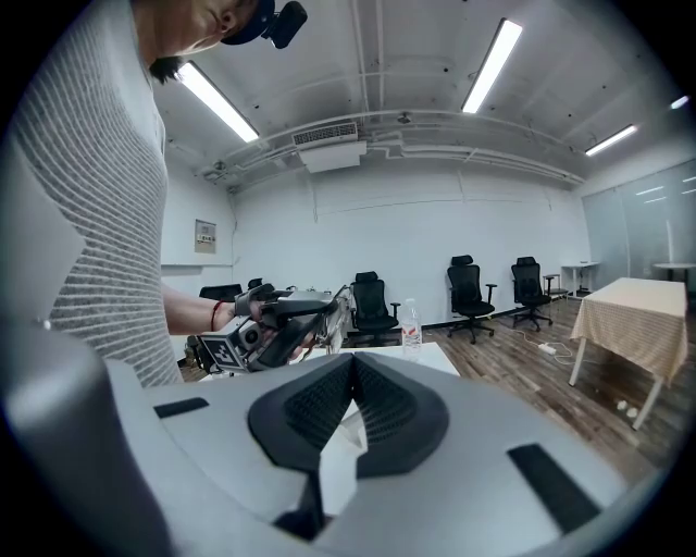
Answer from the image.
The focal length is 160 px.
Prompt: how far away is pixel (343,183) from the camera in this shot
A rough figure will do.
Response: 2.5m.

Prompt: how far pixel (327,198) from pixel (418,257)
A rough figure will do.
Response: 1.7m.

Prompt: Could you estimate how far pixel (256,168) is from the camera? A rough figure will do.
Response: 2.4m.

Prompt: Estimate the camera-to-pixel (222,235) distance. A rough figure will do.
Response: 2.6m.

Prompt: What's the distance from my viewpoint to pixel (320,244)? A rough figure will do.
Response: 2.6m.

